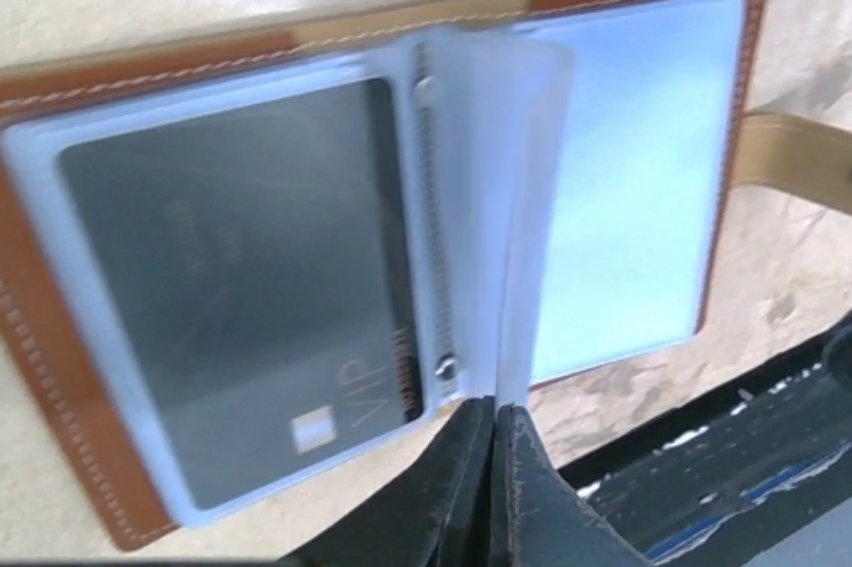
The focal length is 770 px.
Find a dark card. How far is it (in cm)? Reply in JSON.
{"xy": [237, 203], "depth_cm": 13.7}
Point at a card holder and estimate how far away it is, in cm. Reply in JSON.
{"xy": [310, 229], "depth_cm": 14.8}
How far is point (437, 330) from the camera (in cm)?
18.0
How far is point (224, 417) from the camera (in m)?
0.162
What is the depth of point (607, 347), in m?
0.212
